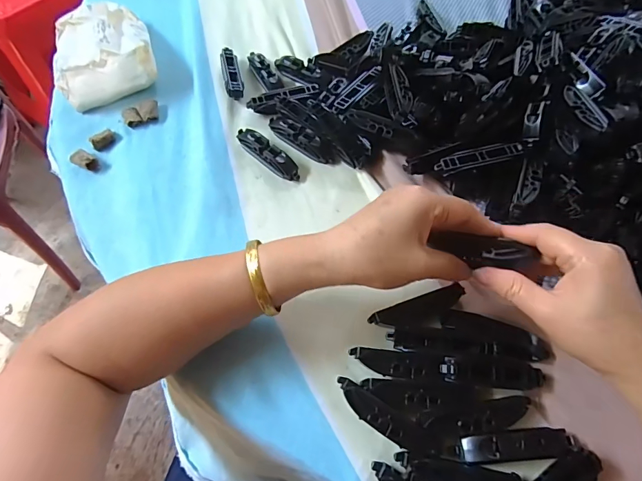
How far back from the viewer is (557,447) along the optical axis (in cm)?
26.9

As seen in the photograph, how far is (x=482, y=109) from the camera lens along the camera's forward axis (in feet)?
1.195

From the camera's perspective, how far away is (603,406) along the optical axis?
28.4cm

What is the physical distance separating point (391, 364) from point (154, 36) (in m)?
0.487

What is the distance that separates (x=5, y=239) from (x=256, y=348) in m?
1.526

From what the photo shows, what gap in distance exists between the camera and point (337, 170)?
0.395m

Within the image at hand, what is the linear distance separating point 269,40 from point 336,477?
1.560 feet

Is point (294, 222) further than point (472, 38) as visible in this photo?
No

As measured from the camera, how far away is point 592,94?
13.85 inches

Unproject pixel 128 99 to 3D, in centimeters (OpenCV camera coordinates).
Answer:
(-21.4, -15.8, 43.8)

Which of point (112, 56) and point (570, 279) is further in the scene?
point (112, 56)

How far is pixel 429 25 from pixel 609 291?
1.329ft

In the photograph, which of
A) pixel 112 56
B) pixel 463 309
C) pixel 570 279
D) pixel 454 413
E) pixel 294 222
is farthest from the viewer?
pixel 112 56

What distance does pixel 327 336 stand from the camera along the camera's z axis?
0.314 metres

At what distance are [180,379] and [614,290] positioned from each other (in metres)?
0.300

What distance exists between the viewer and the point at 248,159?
1.319 ft

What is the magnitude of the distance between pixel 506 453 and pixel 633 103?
12.35 inches

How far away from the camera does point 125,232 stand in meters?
0.369

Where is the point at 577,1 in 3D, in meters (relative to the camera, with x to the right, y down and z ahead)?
(0.312, -0.291, 0.468)

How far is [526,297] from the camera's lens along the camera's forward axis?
0.848ft

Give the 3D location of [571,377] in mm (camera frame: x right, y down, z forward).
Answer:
(185, 101, 295)

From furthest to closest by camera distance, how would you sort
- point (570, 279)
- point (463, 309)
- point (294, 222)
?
point (294, 222), point (463, 309), point (570, 279)

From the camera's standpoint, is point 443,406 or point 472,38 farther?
point 472,38
